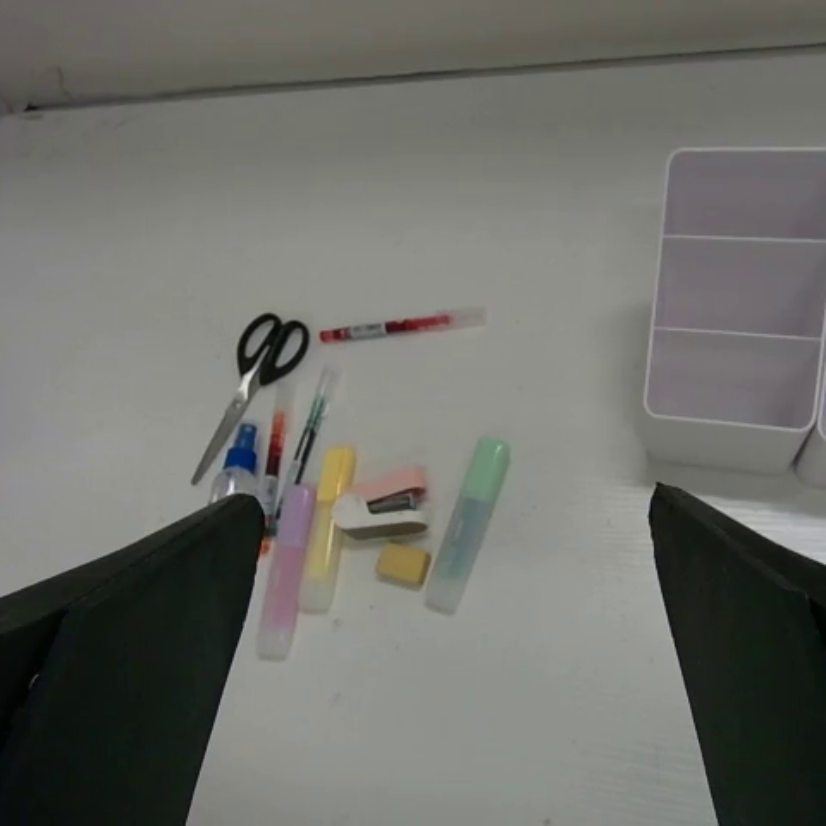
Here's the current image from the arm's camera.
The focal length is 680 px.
Compared with the container located at column 752, row 214, the jaws are further to the left in the image.
The gripper is, relative to the blue cap located at column 243, row 451 in this image, on the right.
Vertical direction in the photo, the blue cap located at column 243, row 451 to the container located at column 752, row 214: up.
